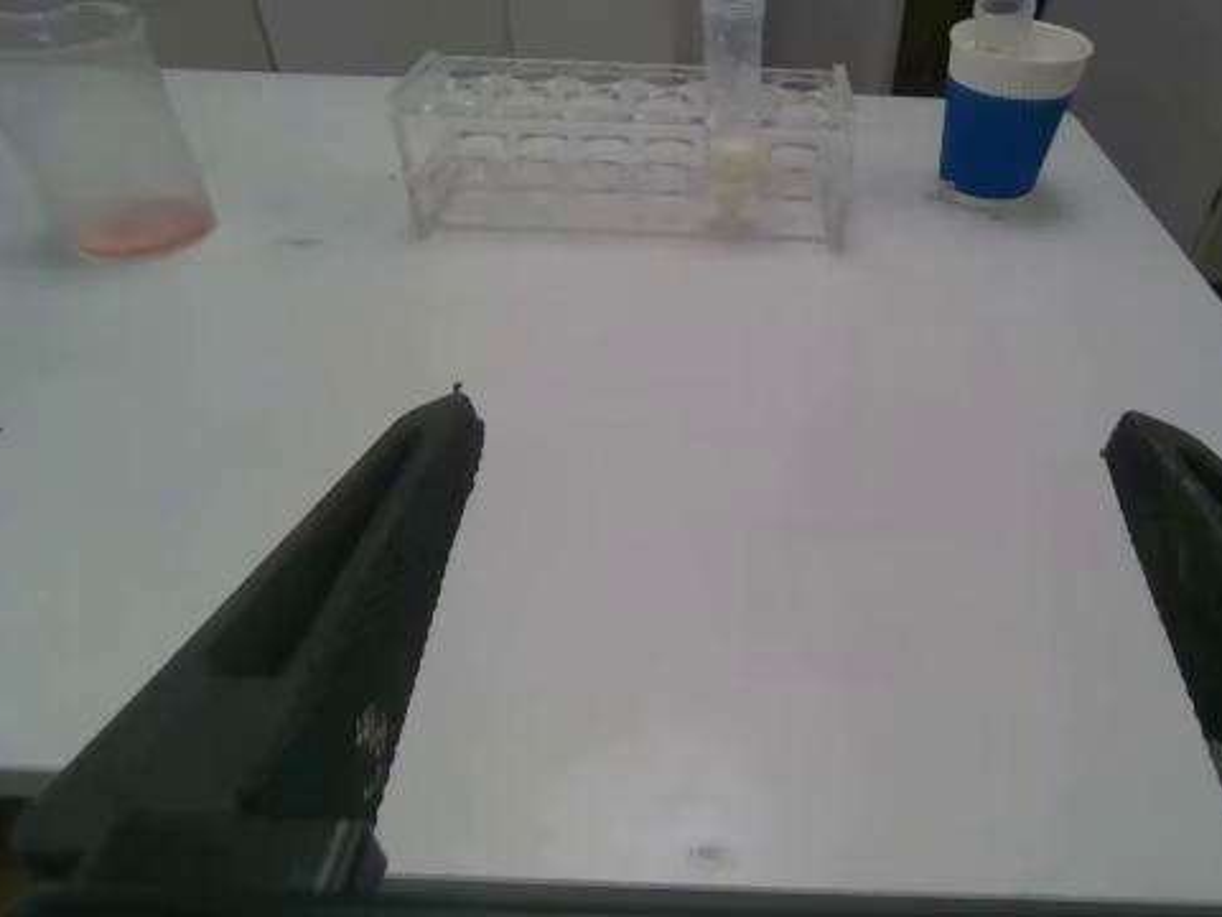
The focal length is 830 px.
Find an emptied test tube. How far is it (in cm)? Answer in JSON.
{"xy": [739, 118], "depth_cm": 43.6}
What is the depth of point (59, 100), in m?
0.375
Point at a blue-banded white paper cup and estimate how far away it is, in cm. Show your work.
Position in the image: (1011, 87)
Opposite edges: (947, 109), (1059, 118)
Span in pixels = √((1059 - 947)² + (118 - 109)²) = 112 px
Physical span ≈ 6.1 cm
Depth = focal length × physical span / span in pixels = 830 × 6.1 / 112 = 45.2 cm
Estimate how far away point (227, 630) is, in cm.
7.7
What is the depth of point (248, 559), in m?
0.287
